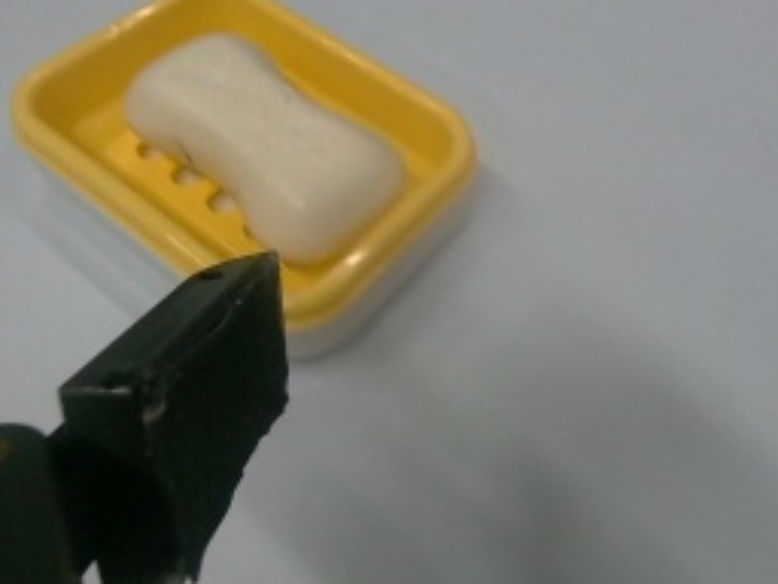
Which way, right or left, should you tell someone standing behind the camera and facing the same way to turn so the yellow soap dish at 71,95 is straight ahead?
left

Which way must the camera pan, right or left, for the yellow soap dish at 71,95 to leave the frame without ever passing the middle?
right

